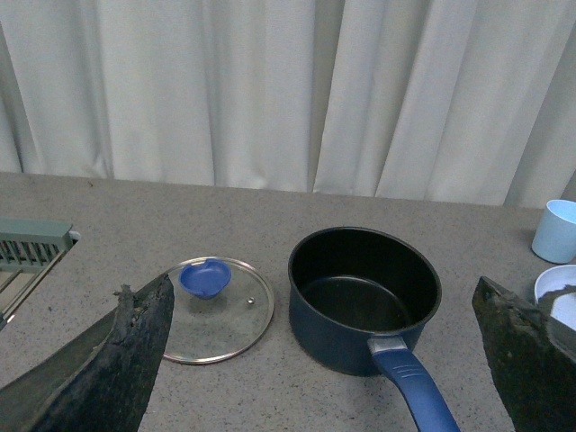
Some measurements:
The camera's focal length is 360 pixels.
Question for the scene: gripper goes 20 inches ahead in its facing direction — is the pot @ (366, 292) still beyond it? Yes or no?
Answer: No.
What two moves in the plane at right angles to the fingers would put the TCP in line with the pot?
Answer: Right by 3.8 inches; down by 10.1 inches.
